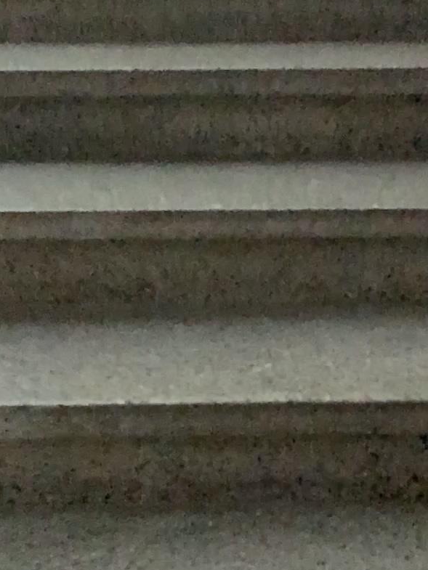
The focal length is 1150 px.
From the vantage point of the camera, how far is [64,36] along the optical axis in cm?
204

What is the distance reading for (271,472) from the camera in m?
1.46

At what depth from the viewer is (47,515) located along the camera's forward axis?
1458mm

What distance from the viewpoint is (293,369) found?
1.47 meters

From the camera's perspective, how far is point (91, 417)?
1.41 m

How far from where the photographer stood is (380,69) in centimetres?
187

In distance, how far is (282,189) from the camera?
167cm

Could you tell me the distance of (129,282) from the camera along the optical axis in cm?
169

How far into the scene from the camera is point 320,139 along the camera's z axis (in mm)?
1908
